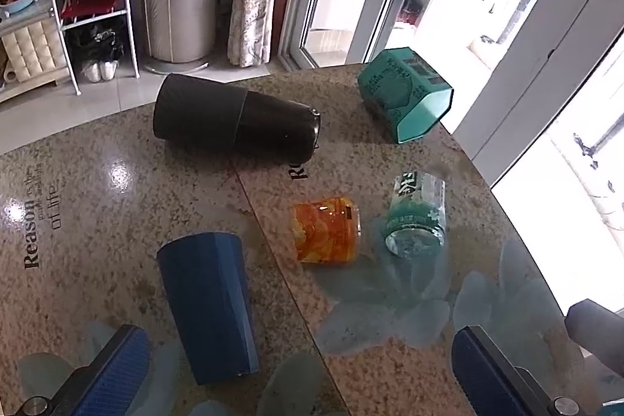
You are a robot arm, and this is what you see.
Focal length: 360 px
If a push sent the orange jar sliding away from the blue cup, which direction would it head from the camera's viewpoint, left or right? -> Right.
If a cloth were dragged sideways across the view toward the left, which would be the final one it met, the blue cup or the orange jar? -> The blue cup.
